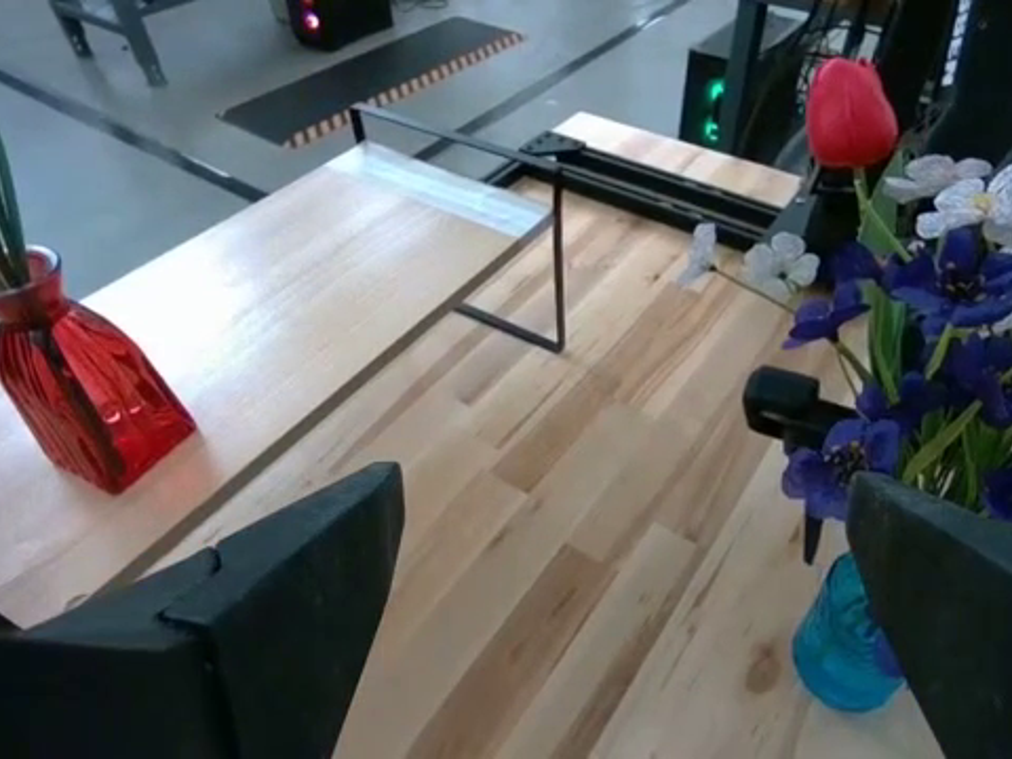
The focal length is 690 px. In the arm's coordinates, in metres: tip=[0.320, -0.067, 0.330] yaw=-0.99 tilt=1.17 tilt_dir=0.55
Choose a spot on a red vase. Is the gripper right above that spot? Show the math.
Red vase: pixel (74, 391)
Going straight down, the gripper lands: below the image
Gap right in the image ≈ -0.228 m
Gap up in the image ≈ 0.154 m
Image right, in the arm's axes = (cos(yaw), sin(yaw)) = (cos(-0.99), sin(-0.99)) = (0.549, -0.836)
Image up, in the arm's axes = (-sin(yaw), cos(yaw)) = (0.836, 0.549)
Move = gap right × image right + gap up × image up = -0.228 × (0.549, -0.836) + 0.154 × (0.836, 0.549) = (0.004, 0.275) m
Target = tip + move = (0.320, -0.067) + (0.004, 0.275) = (0.324, 0.208) m
Length of the move = √(0.004² + 0.275²) = 0.275 m
Lined up (within 0.02 m)? 0.275 ≥ 0.02, so no
